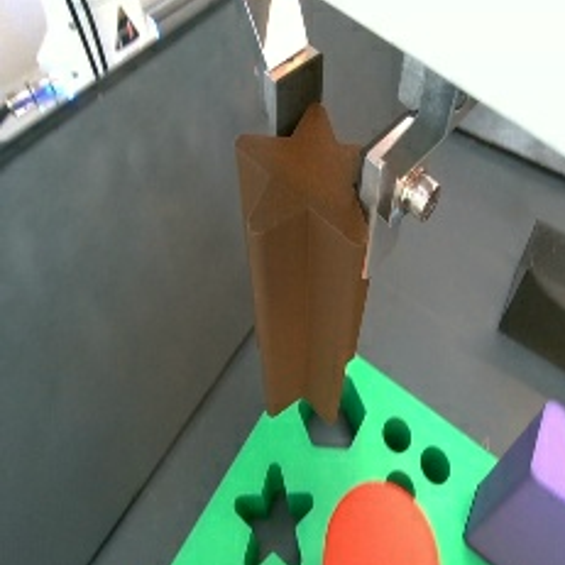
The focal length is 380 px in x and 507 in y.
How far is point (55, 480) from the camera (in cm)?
28.1
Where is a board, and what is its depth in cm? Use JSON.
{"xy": [262, 480], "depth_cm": 27.8}
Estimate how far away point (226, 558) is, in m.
0.25
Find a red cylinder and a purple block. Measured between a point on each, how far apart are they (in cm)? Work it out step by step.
Red cylinder: at (380, 546), depth ≈ 16.5 cm
Purple block: at (561, 505), depth ≈ 17.8 cm
Offset in the image plane ≈ 8.8 cm
Depth offset = 17.8 - 16.5 = 1.3 cm
Distance = √(offset in the image plane² + depth offset²) = √(8.8² + 1.3²) = 8.9 cm
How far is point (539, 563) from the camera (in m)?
0.21
